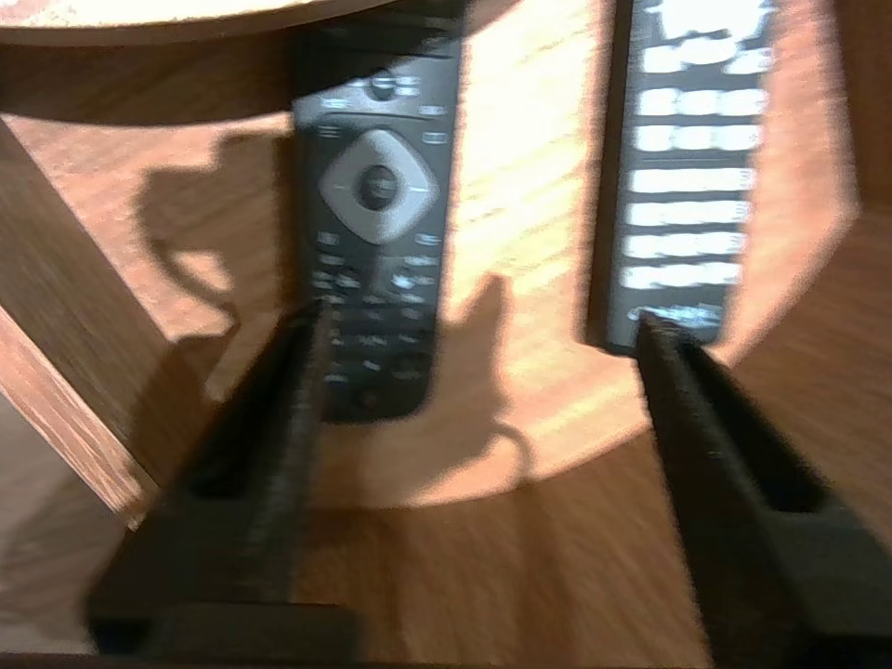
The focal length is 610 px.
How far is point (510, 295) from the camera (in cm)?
22.0
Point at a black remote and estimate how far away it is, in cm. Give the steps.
Location: (377, 232)
Endpoints: (299, 204), (446, 214)
Apparent span = √((446 − 299)² + (214 − 204)²) = 147 px
Physical span ≈ 4.4 cm
Distance from the camera = focal length × physical span ÷ apparent span = 610 × 4.4 ÷ 147 = 18.3 cm
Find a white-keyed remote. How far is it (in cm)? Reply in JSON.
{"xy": [682, 177], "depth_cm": 19.3}
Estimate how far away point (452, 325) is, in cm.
22.0
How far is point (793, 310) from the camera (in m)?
0.24
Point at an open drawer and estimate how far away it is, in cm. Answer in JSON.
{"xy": [534, 167], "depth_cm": 20.5}
